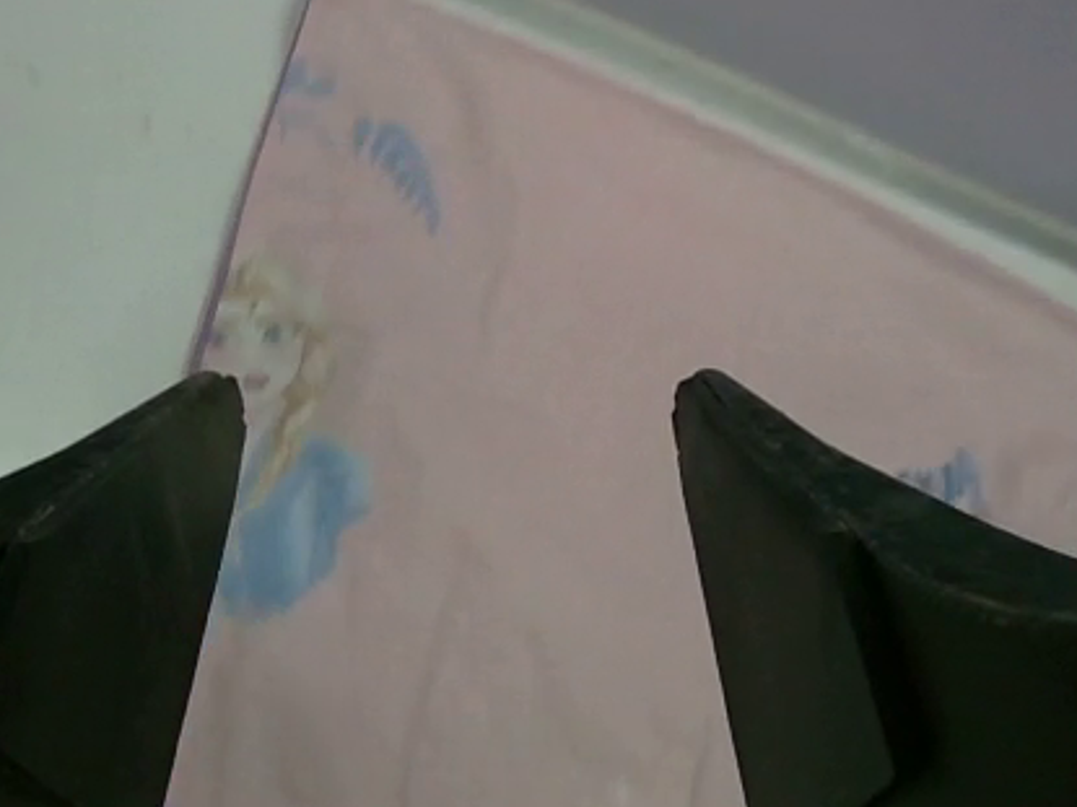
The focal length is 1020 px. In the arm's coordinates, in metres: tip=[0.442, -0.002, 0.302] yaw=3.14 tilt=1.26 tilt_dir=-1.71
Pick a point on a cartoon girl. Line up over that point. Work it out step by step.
Cartoon girl: at (299, 494)
Where the gripper would land: (193, 544)
Error right in the picture: about 0.042 m
Error up in the picture: about 0.022 m
Picture right, in the arm's axes = (cos(yaw), sin(yaw)) = (cos(3.14), sin(3.14)) = (-1.000, 0.002)
Picture up, in the arm's axes = (-sin(yaw), cos(yaw)) = (-0.002, -1.000)
Move = error right * picture right + error up * picture up = 0.042 * (-1.000, 0.002) + 0.022 * (-0.002, -1.000) = (-0.042, -0.022) m
New position = tip + move = (0.442, -0.002) + (-0.042, -0.022) = (0.400, -0.024) m
Length of the move = sqrt((-0.042)^2 + (-0.022)^2) = 0.047 m
Lined up before moving (within 0.02 m)? 0.047 >= 0.02, so no
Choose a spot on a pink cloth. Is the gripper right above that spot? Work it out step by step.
Pink cloth: at (496, 245)
Where the gripper would land: (193, 544)
Error right in the picture: about 0.132 m
Error up in the picture: about 0.146 m
Picture right, in the arm's axes = (cos(yaw), sin(yaw)) = (cos(3.14), sin(3.14)) = (-1.000, 0.002)
Picture up, in the arm's axes = (-sin(yaw), cos(yaw)) = (-0.002, -1.000)
Move = error right * picture right + error up * picture up = 0.132 * (-1.000, 0.002) + 0.146 * (-0.002, -1.000) = (-0.132, -0.146) m
New position = tip + move = (0.442, -0.002) + (-0.132, -0.146) = (0.310, -0.148) m
Length of the move = sqrt((-0.132)^2 + (-0.146)^2) = 0.197 m
Lined up (within 0.02 m)? 0.197 >= 0.02, so no
